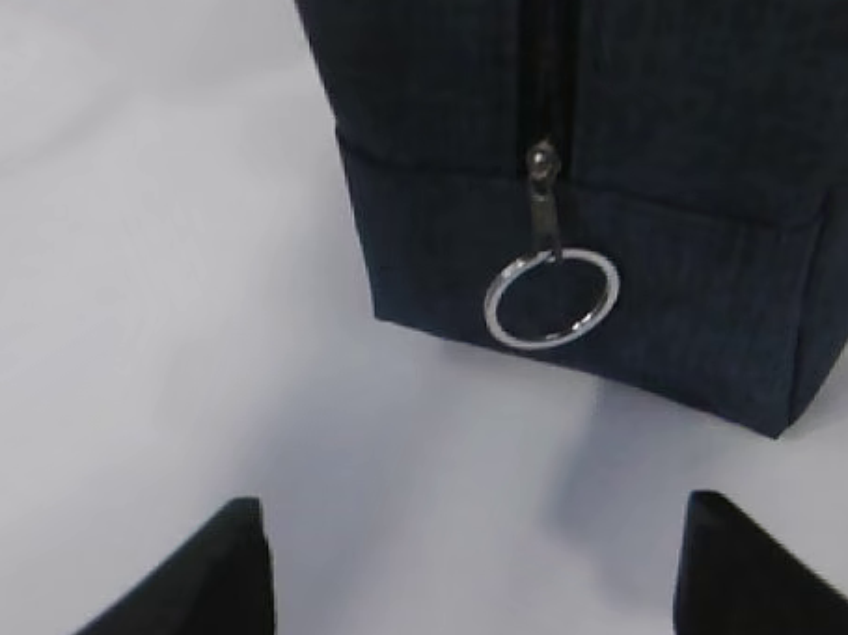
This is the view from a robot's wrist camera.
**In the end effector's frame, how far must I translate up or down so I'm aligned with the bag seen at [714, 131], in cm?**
Shift 4.6 cm up.

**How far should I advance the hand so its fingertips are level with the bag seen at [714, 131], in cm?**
Estimated 5.5 cm.

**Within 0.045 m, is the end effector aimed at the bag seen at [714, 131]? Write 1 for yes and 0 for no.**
0

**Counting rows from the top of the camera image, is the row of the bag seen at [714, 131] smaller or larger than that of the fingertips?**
The row number is smaller for the bag seen at [714, 131].

